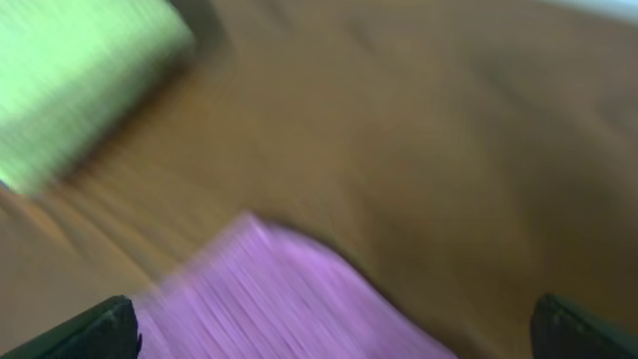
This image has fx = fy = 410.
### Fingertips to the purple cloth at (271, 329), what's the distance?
~15.9 centimeters

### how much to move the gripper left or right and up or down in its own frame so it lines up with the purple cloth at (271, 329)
left by 3.4 centimeters / down by 11.0 centimeters

